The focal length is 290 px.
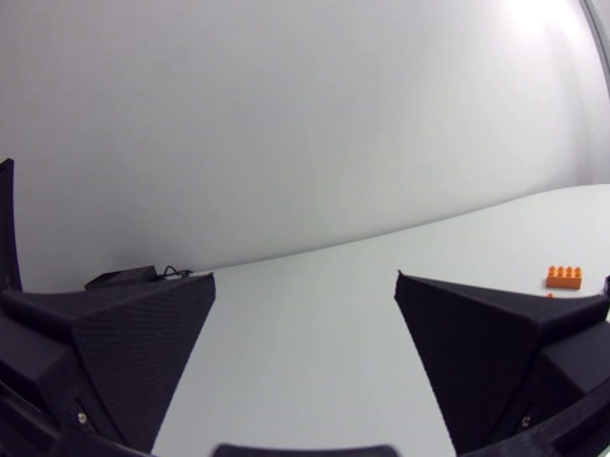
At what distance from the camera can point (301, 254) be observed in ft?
2.589

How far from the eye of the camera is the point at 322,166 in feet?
2.481

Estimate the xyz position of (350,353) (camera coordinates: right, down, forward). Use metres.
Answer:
(0.059, 0.165, 0.352)

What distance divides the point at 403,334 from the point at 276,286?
33.0 centimetres

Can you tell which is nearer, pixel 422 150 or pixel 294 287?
pixel 294 287

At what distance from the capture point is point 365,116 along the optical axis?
0.718 meters

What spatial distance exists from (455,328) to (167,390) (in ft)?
0.284

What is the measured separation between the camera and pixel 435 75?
68.0cm

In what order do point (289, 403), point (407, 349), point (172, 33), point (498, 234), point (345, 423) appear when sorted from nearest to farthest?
point (345, 423) → point (289, 403) → point (407, 349) → point (498, 234) → point (172, 33)

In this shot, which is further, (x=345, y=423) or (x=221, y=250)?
(x=221, y=250)

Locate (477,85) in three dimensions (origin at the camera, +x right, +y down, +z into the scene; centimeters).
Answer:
(52.5, -42.1, 68.1)

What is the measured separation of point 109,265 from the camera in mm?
847

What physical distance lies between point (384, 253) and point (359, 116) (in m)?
0.364

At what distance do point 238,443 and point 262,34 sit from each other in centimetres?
86.5

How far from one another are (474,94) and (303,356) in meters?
0.830

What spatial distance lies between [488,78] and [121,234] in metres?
1.283

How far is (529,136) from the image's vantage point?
2.342 feet

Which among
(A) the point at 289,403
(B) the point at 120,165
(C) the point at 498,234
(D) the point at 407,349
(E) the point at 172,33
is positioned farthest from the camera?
(B) the point at 120,165

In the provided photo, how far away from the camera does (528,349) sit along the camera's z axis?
1.61 inches

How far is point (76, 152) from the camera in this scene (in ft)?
2.428

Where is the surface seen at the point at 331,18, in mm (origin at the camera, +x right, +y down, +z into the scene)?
(74, -577, 642)

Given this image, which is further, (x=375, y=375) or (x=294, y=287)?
(x=294, y=287)

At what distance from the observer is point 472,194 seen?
0.771 metres
